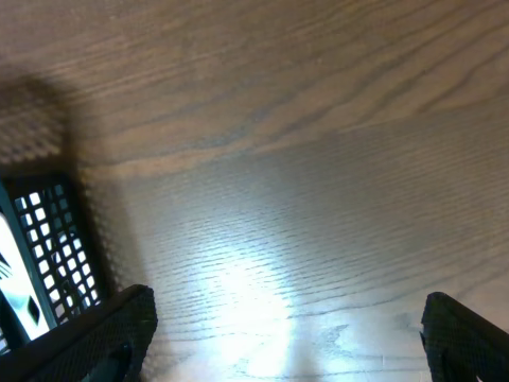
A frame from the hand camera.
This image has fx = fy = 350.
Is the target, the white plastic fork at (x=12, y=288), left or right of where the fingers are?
It's left for the white plastic fork at (x=12, y=288).
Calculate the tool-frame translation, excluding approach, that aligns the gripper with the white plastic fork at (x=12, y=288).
It's 261 mm left and 147 mm down.
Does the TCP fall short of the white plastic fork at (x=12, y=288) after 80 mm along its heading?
yes
